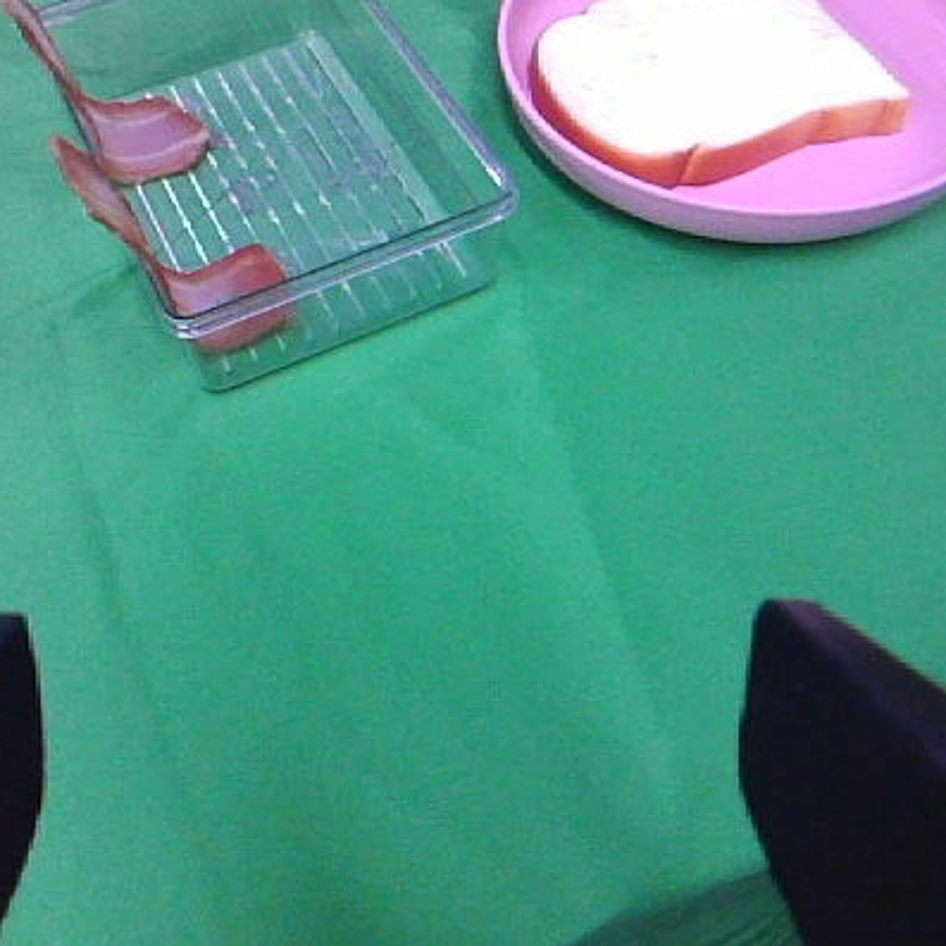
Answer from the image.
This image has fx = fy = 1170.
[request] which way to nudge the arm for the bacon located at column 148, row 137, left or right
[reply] Should be left.
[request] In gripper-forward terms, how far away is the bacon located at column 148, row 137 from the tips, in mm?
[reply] 404 mm along the approach axis.
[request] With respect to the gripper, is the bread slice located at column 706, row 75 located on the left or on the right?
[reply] right
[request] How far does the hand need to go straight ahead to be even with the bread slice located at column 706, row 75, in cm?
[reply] Around 38.5 cm forward.
